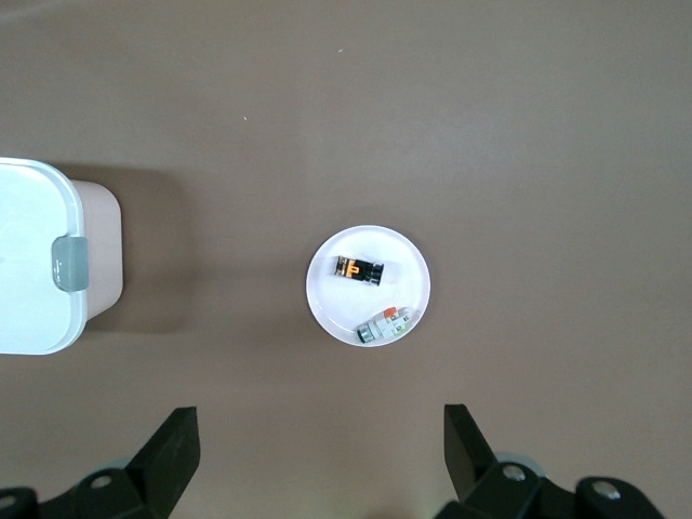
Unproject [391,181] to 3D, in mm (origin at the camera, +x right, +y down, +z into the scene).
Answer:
(64, -118, 618)

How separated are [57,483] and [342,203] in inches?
26.94

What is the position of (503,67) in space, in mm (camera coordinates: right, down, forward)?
(219, -274, 588)

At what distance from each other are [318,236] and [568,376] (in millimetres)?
448

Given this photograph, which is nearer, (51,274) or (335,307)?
(51,274)

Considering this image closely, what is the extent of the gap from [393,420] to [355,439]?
0.071 meters

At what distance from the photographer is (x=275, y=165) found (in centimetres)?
62.1

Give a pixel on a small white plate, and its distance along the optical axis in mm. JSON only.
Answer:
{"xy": [324, 303], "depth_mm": 642}

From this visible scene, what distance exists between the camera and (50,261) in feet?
1.624

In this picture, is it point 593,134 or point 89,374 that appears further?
point 89,374

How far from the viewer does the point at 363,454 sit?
0.685 meters

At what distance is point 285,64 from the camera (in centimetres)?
59.8

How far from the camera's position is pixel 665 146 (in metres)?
0.595

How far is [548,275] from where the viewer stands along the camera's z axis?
2.065ft

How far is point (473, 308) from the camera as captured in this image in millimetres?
641

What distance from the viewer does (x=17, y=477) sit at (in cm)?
71.5

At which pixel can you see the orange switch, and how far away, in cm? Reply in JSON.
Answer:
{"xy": [360, 270], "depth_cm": 60.7}

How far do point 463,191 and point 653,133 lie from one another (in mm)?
281

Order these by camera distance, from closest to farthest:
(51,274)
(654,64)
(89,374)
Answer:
(51,274), (654,64), (89,374)
